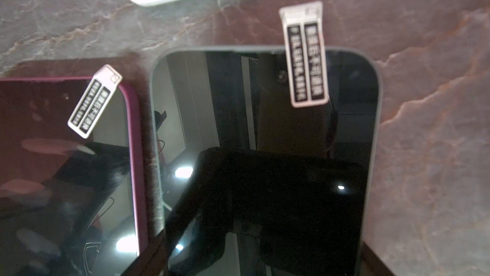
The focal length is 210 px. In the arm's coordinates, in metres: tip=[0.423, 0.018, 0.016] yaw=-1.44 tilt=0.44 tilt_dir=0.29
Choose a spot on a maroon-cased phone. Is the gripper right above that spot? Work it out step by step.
Maroon-cased phone: pixel (52, 164)
Spot straight below the gripper: (253, 240)
Error right in the image ≈ -0.089 m
Error up in the image ≈ 0.032 m
Image right, in the arm's axes = (cos(yaw), sin(yaw)) = (cos(-1.44), sin(-1.44)) = (0.130, -0.991)
Image up, in the arm's axes = (-sin(yaw), cos(yaw)) = (0.991, 0.130)
Move = error right × image right + error up × image up = -0.089 × (0.130, -0.991) + 0.032 × (0.991, 0.130) = (0.020, 0.092) m
New position = tip + move = (0.423, 0.018) + (0.020, 0.092) = (0.443, 0.110) m
Distance to move = √(0.020² + 0.092²) = 0.094 m
Lined up (within 0.02 m)? 0.094 ≥ 0.02, so no
